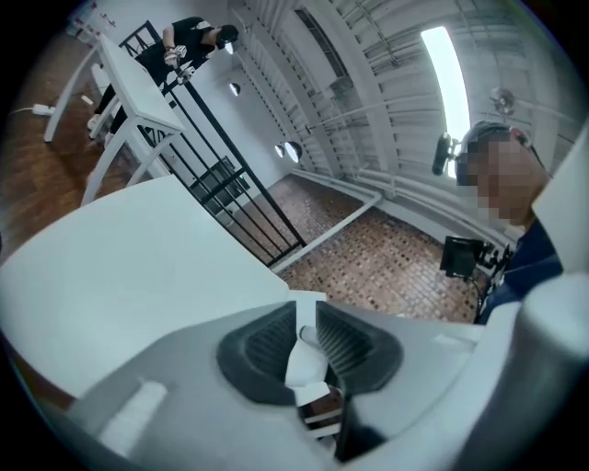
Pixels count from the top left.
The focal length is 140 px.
spatial distance the surface at 267,165 to the surface at 257,246 (m)	3.78
the surface at 296,116 depth from viewpoint (m)	3.25
camera depth of the surface at 257,246 (m)	2.98
the surface at 359,302 depth (from camera) (m)	1.29
depth reading for the surface at 380,206 (m)	2.04
the surface at 267,165 distance to camera (m)	5.21
range to the surface at 403,123 (m)	1.22
3D dist the surface at 359,302 to the surface at 403,123 (m)	2.22
